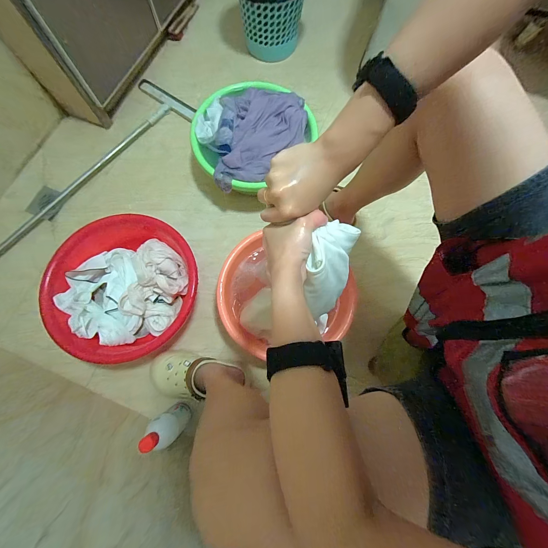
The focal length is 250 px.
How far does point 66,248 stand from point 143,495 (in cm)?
56.5

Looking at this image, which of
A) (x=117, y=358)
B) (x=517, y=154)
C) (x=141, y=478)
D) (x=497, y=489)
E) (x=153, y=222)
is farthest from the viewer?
(x=517, y=154)

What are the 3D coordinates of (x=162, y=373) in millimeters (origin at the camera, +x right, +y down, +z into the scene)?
(-275, 246, 621)

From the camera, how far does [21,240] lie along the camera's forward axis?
2.485 feet

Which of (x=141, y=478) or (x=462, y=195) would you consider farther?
(x=462, y=195)

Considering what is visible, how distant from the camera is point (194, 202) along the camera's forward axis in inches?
32.27

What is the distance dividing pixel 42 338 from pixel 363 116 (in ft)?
3.09

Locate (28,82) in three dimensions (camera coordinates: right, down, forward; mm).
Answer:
(-728, -569, 747)

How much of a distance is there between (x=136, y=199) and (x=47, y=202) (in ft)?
0.86

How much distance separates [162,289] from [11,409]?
34.3cm

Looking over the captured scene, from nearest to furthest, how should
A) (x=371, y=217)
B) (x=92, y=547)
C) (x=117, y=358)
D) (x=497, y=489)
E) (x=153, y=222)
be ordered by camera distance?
(x=497, y=489) → (x=92, y=547) → (x=117, y=358) → (x=153, y=222) → (x=371, y=217)

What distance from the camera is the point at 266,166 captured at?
69.3 cm

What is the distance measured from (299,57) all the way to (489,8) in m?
1.01

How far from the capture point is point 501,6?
20.2 centimetres

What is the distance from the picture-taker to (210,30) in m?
0.97

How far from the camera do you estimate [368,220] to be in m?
0.81

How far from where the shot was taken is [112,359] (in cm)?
57.0

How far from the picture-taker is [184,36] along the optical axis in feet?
3.11

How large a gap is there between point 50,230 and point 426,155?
148.0 cm

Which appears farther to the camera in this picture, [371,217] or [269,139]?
[371,217]

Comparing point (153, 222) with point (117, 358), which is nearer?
point (117, 358)

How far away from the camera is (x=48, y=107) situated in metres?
0.82

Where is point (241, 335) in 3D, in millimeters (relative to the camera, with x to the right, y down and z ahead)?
(-79, 148, 609)
